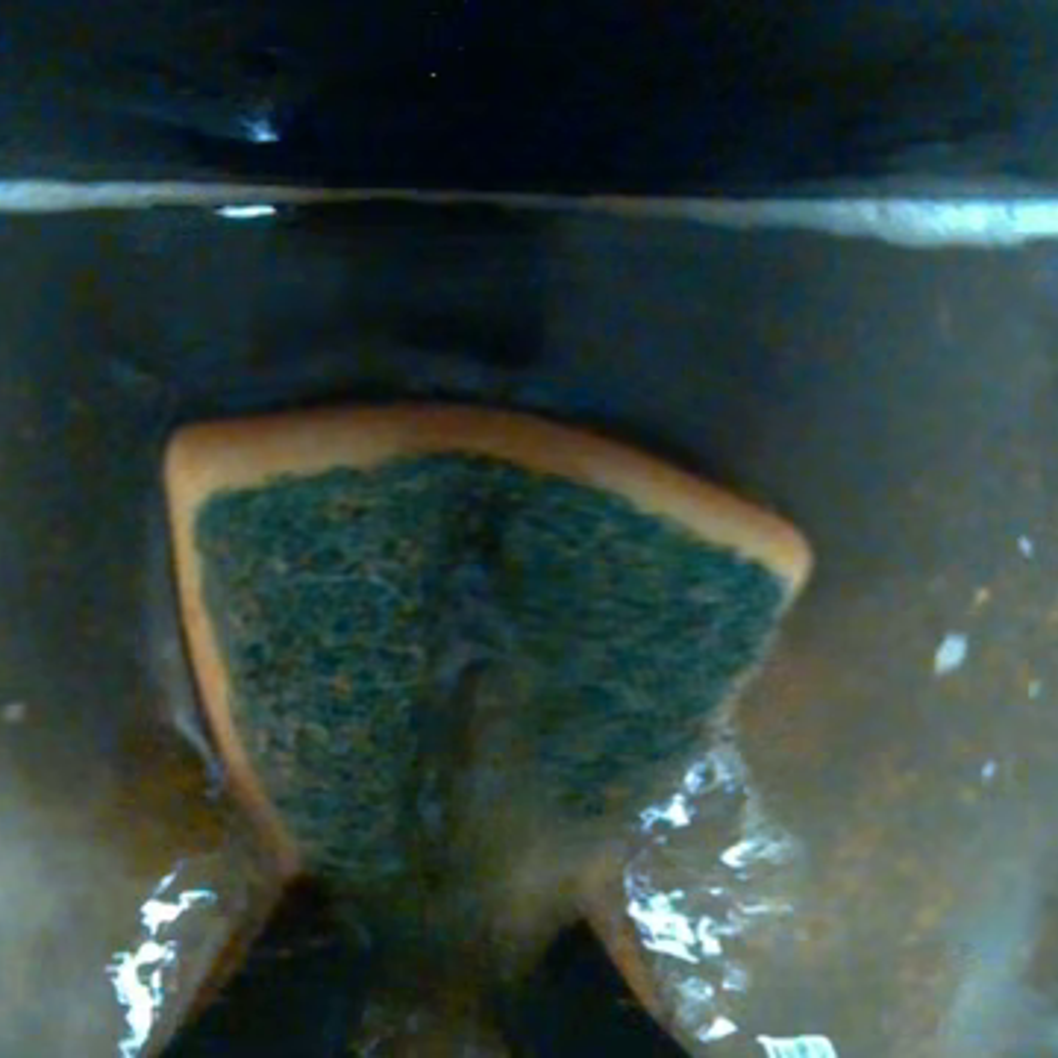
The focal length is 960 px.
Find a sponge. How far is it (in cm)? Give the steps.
Location: (486, 601)
Edge pixels: (169, 458), (642, 802)
Size in the image = sqrt((642 - 169)^2 + (802 - 458)^2) = 585 px
True size: about 5.3 cm
Depth = focal length * true size / size in the image = 960 * 5.3 / 585 = 8.7 cm
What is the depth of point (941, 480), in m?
0.099
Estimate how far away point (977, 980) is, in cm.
10.8
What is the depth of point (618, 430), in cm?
9.6
